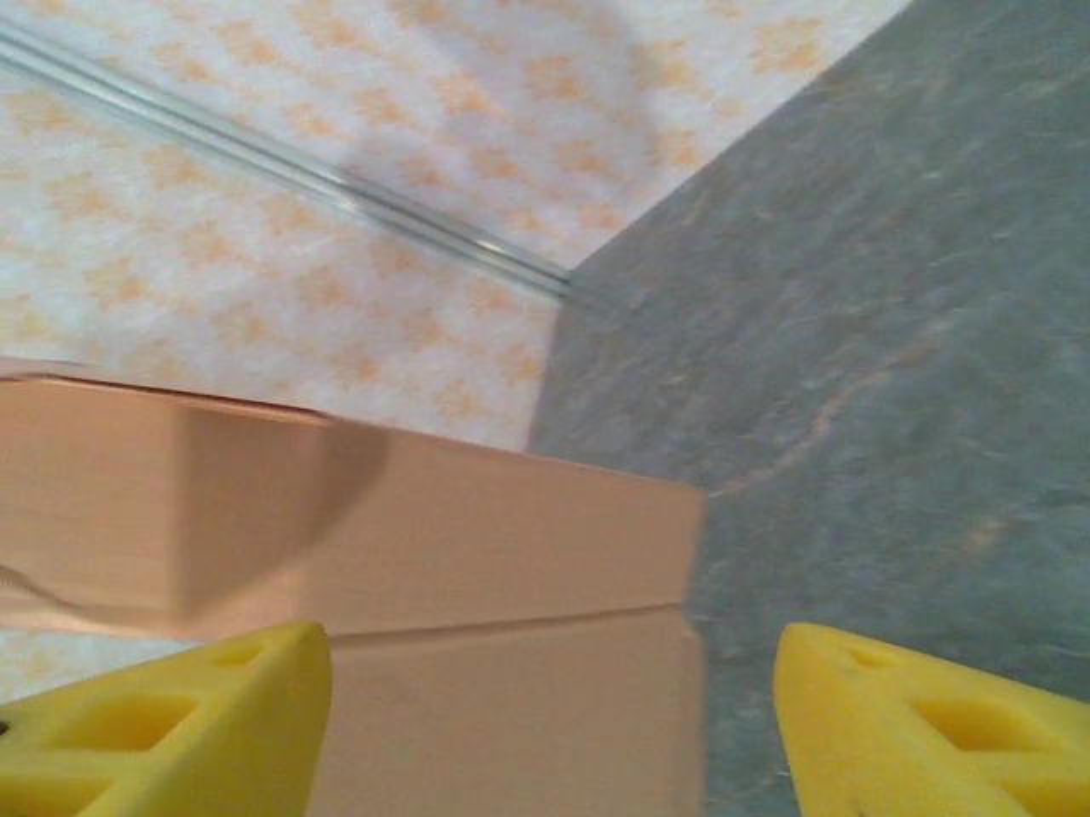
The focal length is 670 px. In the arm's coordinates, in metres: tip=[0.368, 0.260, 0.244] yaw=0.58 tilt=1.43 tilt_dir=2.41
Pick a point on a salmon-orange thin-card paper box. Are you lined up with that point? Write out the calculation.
Salmon-orange thin-card paper box: at (569, 582)
Spot straight below the gripper: right of the image
Error right in the image: about -0.056 m
Error up in the image: about 0.053 m
Image right, in the arm's axes = (cos(yaw), sin(yaw)) = (cos(0.58), sin(0.58)) = (0.836, 0.548)
Image up, in the arm's axes = (-sin(yaw), cos(yaw)) = (-0.548, 0.836)
Move = error right * image right + error up * image up = -0.056 * (0.836, 0.548) + 0.053 * (-0.548, 0.836) = (-0.076, 0.014) m
Goal = tip + move = (0.368, 0.260) + (-0.076, 0.014) = (0.292, 0.274) m
Distance to move = sqrt((-0.076)^2 + 0.014^2) = 0.077 m
Lined up (within 0.02 m)? 0.077 >= 0.02, so no
